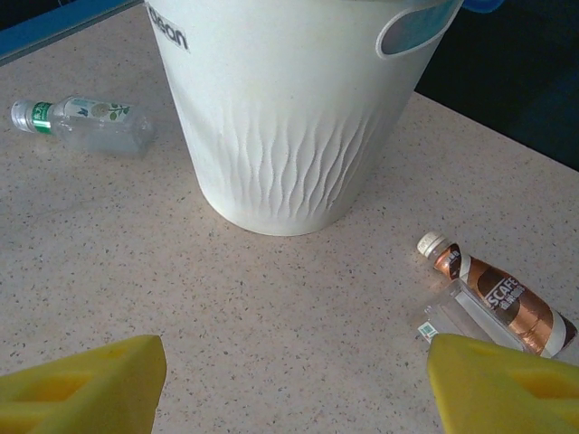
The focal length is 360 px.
Moving the brown bottle at 498,304 over to the green-labelled bottle at 81,122 requires a horizontal shift in the frame to the left.
Looking at the image, the green-labelled bottle at 81,122 is positioned relative to the brown bottle at 498,304 in this vertical direction: up.
